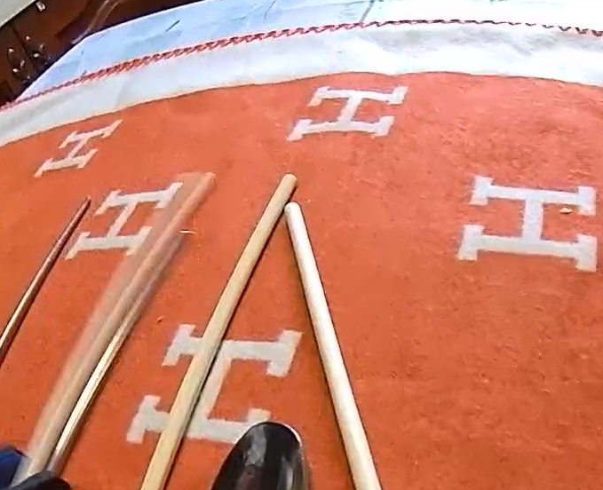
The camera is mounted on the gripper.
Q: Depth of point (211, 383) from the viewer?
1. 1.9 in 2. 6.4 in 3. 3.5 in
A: 2. 6.4 in
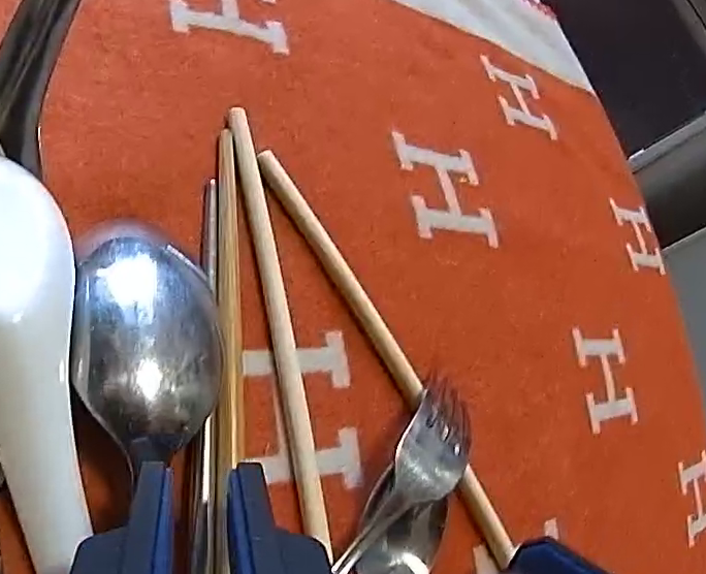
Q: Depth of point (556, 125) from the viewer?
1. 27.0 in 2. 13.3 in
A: 2. 13.3 in
